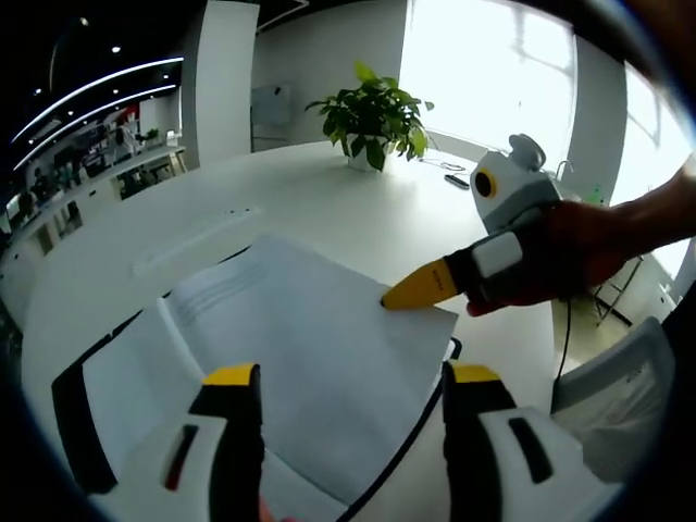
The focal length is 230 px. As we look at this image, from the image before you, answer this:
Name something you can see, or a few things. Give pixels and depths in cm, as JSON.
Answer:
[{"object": "sheet", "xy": [317, 348], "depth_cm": 19.6}]

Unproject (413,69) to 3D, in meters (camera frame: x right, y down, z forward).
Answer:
(0.639, -1.946, 1.644)

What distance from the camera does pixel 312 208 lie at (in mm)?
460

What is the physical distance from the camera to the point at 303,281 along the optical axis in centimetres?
27.4

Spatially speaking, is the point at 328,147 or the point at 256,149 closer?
the point at 328,147

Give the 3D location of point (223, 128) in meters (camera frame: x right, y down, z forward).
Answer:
(-1.484, -1.543, 2.042)

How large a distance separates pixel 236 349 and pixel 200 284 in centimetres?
11.4

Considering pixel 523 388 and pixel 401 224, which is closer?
pixel 523 388

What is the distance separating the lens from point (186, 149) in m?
2.030

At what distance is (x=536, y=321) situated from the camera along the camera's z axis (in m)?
0.249

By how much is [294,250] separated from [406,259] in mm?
169

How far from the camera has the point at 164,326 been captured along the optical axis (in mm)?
186

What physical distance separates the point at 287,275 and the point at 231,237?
6.08 inches

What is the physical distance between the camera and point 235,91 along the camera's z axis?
6.140 ft

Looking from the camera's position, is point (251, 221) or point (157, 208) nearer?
point (251, 221)

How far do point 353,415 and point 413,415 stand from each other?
0.049m

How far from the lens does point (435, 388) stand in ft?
0.582

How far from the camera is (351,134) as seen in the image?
2.055ft
